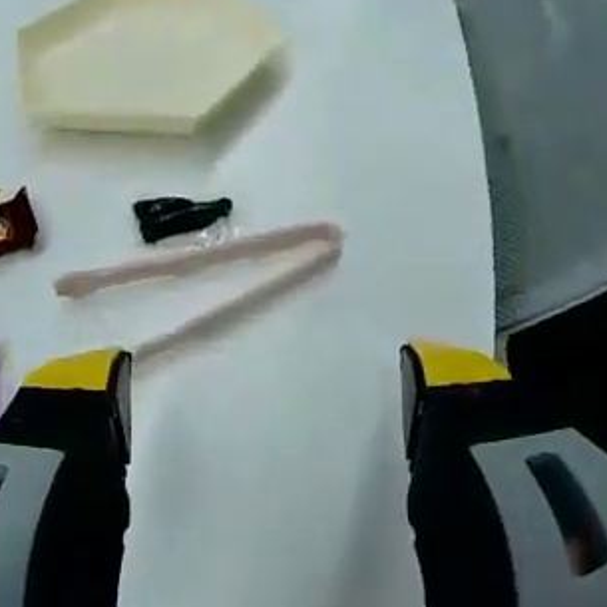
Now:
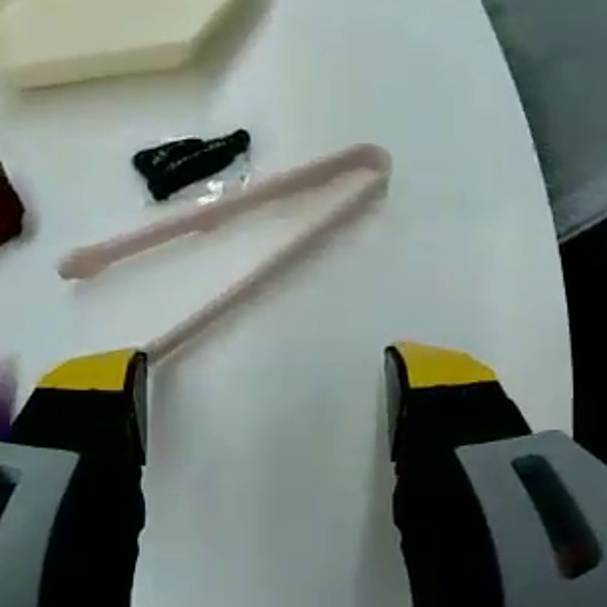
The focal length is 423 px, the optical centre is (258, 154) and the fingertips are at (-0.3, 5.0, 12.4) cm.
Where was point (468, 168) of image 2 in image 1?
[420, 254]
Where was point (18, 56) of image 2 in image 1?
[55, 100]
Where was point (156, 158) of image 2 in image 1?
[152, 208]
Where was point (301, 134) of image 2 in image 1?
[278, 206]
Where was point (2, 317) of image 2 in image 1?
[3, 310]
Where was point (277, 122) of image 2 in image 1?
[260, 194]
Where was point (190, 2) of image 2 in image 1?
[206, 80]
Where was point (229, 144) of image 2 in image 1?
[213, 208]
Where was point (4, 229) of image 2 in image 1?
[18, 240]
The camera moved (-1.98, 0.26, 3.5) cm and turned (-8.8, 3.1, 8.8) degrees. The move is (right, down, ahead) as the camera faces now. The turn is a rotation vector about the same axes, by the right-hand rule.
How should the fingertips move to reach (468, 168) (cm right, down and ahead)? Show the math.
Match in image 1: (420, 254)
Lens distortion: large, but it mostly cancels out here
Corrected for the turn = (420, 254) rotated by (8.8, -3.1, -8.8) degrees = (399, 163)
Disparity in x = 399 - 468 = -69 px
Pixels from centre = 399 - 258 = 141 px
Depth = (focal length * move right - pixels from centre * move ahead) / disparity = (423 * (-1.98) - 141 * 3.5) / (-69) = (-837.54 - 493.5) / (-69) = -1331.04 / (-69) = 19.3 cm
Right of the camera ≈ 10.5 cm
Down from the camera ≈ 0.7 cm
Offset = (right, down, depth) - fingertips = (10.5, 0.7, 19.3) - (-0.3, 5.0, 12.4) = (10.8, -4.3, 6.9) cm
Between the fingers? no
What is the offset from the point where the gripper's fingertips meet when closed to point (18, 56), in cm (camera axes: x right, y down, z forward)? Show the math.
Match in image 1: (55, 100)
Lens distortion: too large to triangulate
Estimated depth ≈ 22.5 cm
Right of the camera ≈ -14.8 cm
Down from the camera ≈ -6.0 cm
Offset = (right, down, depth) - fingertips = (-14.8, -6.0, 22.5) - (-0.3, 5.0, 12.4) = (-14.5, -11.0, 10.1) cm
Between the fingers? no
